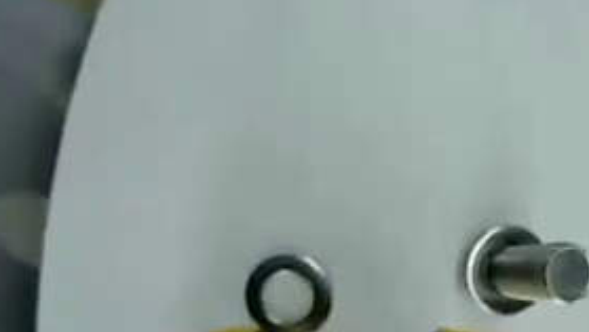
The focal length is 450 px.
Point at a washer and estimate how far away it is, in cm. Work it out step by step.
Position in the image: (302, 267)
Edge pixels: (245, 297), (330, 297)
Span in the image = 330 - 245 = 85 px
True span: about 3.5 cm
Distance from the camera = focal length * true span / span in the image = 450 * 3.5 / 85 = 18.5 cm
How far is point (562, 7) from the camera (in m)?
0.203
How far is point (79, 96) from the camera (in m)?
0.206
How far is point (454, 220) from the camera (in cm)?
18.0
